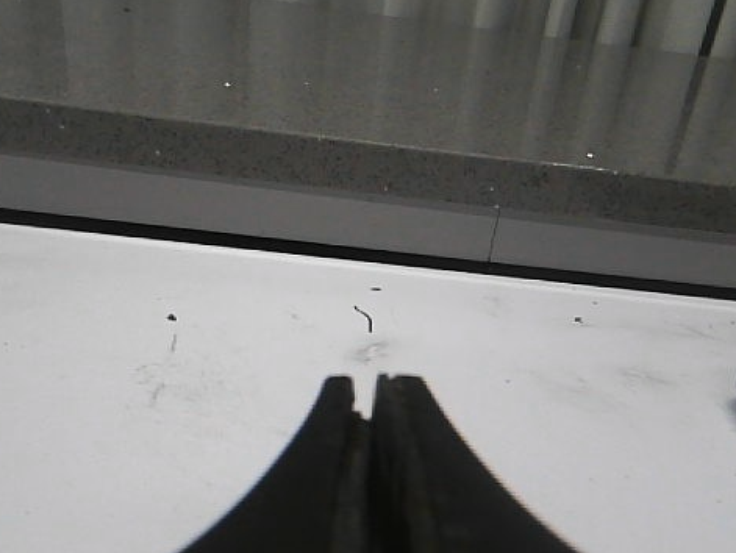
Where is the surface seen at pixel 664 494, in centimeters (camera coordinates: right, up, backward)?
(15.0, -11.0, -39.1)

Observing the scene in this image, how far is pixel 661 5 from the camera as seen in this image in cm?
109.5

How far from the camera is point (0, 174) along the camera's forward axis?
0.569 m

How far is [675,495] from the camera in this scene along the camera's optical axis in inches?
15.38

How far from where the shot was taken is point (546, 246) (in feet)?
1.915

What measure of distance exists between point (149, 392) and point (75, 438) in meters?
0.048

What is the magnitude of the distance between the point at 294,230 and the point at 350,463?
1.613 feet

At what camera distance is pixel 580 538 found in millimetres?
357

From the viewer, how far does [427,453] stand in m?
0.094

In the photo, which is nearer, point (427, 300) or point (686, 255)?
point (427, 300)

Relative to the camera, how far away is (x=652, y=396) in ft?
1.541

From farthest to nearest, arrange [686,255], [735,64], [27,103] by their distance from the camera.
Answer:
[735,64] → [686,255] → [27,103]

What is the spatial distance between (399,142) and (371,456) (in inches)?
18.06

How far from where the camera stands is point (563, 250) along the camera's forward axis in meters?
0.586

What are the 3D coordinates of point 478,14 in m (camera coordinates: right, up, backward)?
(0.158, 0.372, -1.081)

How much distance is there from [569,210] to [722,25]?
0.708m

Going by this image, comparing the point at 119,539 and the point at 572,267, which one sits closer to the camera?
the point at 119,539

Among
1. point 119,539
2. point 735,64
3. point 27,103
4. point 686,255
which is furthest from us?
point 735,64

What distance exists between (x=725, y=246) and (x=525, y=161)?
172 millimetres

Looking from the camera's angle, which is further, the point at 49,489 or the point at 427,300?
the point at 427,300

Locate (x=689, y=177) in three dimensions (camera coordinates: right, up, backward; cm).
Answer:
(23.6, 7.3, -55.9)

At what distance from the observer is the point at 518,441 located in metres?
0.415

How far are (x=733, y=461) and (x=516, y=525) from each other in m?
0.396
